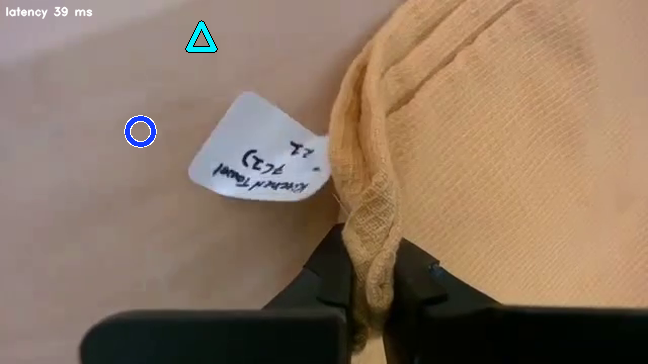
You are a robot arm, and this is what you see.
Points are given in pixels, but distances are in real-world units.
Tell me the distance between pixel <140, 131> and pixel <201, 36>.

3.5 centimeters

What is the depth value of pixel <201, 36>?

10.1 centimeters

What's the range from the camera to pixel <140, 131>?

9.9 centimeters

